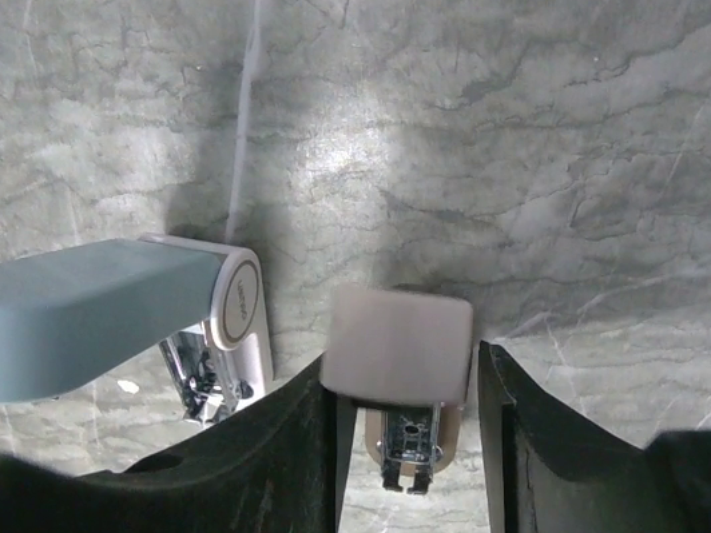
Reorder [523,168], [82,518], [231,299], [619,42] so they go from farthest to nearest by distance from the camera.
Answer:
[231,299]
[523,168]
[619,42]
[82,518]

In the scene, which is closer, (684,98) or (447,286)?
(684,98)

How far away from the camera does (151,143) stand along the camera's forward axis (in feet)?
0.479

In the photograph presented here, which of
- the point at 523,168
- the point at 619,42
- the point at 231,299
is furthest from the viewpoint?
the point at 231,299

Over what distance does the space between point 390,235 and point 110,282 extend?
65 mm

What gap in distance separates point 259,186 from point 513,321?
0.073 metres

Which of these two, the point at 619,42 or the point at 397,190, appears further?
the point at 397,190

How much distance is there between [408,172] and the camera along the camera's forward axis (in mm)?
132

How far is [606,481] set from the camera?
0.131 ft

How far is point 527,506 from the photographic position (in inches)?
2.59

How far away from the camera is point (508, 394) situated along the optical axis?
0.097m

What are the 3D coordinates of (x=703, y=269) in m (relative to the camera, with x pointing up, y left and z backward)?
(0.000, -0.082, -0.126)

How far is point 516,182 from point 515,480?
0.071 meters

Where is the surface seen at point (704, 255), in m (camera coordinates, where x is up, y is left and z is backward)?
(0.003, -0.081, -0.124)

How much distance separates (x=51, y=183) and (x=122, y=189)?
0.78 inches

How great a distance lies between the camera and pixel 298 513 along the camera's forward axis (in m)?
0.089

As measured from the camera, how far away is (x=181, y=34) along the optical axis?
127 mm

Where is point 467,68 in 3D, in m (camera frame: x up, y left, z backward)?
(0.039, -0.022, -0.115)

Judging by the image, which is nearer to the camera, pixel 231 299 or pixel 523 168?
pixel 523 168

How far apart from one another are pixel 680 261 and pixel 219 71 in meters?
0.112

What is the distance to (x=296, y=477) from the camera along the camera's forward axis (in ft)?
0.289

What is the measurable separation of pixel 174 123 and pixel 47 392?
2.77 inches

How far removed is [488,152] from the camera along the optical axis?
12.4 cm
